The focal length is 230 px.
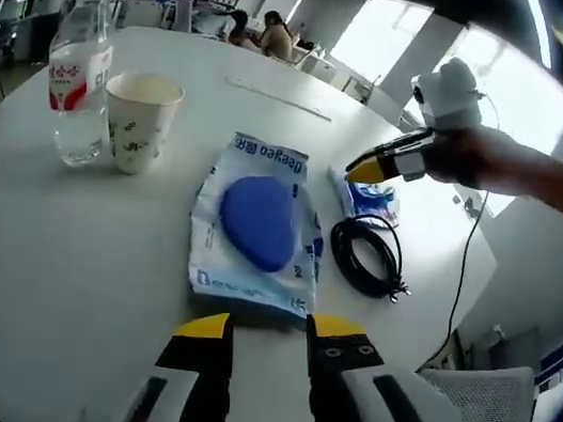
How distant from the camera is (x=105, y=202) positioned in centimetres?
14.5

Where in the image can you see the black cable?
[365,255]

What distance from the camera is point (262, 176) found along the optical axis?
24.5 cm

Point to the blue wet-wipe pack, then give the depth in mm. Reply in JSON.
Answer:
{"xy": [259, 224], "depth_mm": 199}

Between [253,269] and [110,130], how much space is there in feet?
0.561

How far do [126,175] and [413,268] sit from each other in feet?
1.314

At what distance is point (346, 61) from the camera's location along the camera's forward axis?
11.218 feet

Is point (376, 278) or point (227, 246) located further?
point (376, 278)

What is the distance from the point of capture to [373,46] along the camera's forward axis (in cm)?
290.6

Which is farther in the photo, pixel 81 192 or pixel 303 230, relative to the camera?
pixel 303 230

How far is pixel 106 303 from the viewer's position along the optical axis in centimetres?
10.4

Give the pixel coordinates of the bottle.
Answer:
(79,75)

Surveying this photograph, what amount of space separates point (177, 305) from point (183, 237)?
56 mm

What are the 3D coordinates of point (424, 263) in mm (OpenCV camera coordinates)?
(258, 91, 338)

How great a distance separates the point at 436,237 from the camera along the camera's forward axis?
45.0 cm

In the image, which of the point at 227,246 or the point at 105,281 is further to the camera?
the point at 227,246

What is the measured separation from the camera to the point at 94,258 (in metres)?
0.116

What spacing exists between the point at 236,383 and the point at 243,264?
92 millimetres

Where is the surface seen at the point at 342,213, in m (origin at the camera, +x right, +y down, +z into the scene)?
(0.082, 0.003, 0.297)

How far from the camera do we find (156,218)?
6.42 inches
